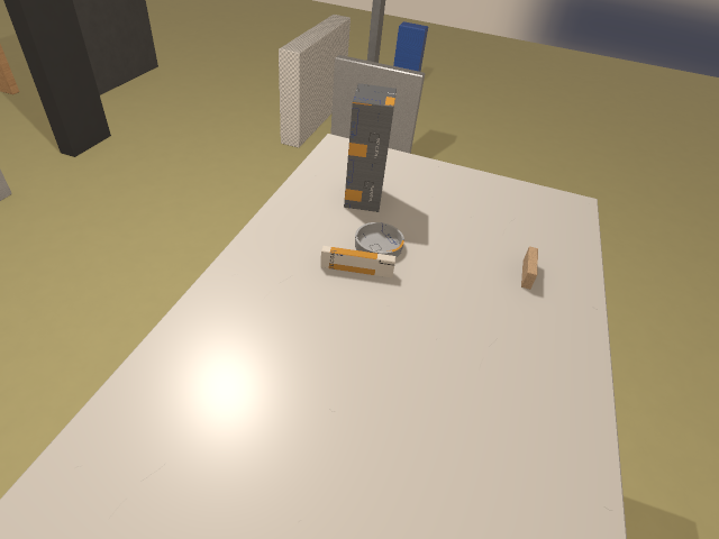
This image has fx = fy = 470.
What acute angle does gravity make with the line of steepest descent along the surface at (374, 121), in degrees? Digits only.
0
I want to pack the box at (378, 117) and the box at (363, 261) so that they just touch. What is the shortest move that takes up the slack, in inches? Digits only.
5.4
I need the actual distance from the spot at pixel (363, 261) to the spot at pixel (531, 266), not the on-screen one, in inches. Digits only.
9.2
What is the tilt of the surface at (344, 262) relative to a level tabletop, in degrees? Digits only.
90
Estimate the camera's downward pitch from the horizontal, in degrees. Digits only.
42
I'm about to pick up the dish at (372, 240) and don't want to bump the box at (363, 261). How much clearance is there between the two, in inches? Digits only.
0.7
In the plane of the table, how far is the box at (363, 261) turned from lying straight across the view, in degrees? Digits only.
7
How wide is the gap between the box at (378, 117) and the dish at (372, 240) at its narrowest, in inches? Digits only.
1.9
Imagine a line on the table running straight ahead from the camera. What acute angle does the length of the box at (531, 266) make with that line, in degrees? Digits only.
13
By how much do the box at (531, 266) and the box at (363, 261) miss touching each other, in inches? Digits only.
7.1
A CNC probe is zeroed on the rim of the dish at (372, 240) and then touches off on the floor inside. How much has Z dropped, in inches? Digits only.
0.5
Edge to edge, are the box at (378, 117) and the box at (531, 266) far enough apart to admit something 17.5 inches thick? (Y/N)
N
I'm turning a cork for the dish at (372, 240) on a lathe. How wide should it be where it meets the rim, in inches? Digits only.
2.6
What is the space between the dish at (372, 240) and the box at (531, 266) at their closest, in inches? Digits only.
6.9
